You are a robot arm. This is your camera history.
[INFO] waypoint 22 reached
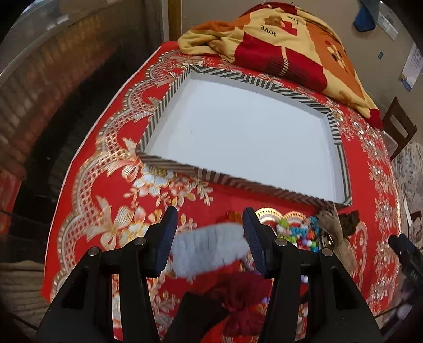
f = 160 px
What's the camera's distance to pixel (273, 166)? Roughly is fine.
0.24 metres.
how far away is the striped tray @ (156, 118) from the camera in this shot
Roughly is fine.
0.22 metres.
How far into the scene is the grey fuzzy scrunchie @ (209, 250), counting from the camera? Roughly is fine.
0.15 metres.
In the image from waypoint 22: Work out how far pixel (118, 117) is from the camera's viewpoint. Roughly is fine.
0.26 metres.
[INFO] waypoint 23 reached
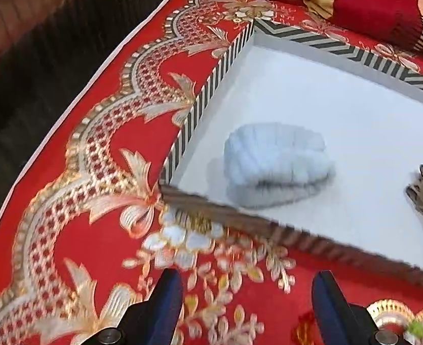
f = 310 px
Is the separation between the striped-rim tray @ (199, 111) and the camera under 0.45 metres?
Yes.
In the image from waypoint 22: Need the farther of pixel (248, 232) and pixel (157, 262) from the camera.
Pixel (248, 232).
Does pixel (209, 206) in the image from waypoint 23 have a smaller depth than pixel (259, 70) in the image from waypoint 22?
Yes.
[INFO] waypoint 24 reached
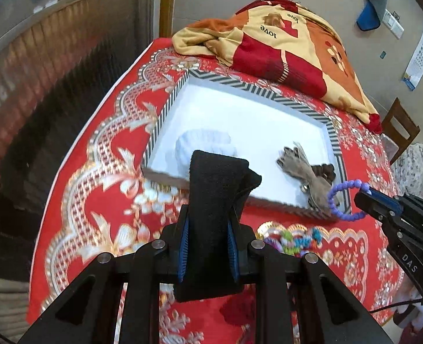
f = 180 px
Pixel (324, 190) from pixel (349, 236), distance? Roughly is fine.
0.13 metres.
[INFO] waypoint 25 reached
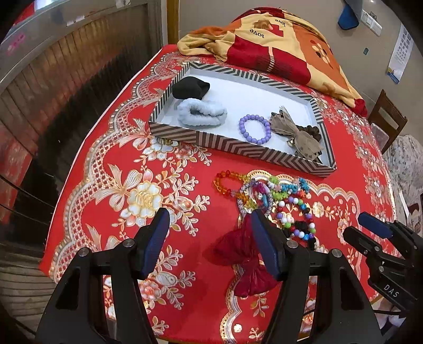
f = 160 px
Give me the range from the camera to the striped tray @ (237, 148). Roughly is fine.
0.24 metres.
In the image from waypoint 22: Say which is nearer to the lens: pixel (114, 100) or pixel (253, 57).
Pixel (114, 100).
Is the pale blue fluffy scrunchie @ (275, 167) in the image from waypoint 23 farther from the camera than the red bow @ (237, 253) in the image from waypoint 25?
Yes.
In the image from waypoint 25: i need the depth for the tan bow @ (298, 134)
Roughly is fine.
0.25 metres.
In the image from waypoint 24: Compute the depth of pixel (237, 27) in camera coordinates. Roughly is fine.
0.36 metres.
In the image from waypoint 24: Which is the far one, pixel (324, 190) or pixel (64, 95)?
Pixel (64, 95).
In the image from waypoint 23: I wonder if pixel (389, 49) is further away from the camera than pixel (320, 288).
Yes.
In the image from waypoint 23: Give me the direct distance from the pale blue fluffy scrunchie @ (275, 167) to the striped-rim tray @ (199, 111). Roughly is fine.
0.08 metres.
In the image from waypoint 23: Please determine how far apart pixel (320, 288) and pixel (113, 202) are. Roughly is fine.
0.18 metres.
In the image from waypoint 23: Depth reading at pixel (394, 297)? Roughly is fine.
0.19 metres.
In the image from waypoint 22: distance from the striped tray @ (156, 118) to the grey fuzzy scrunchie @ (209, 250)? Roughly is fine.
0.19 metres.
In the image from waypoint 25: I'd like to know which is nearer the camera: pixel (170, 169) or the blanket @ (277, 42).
Pixel (170, 169).
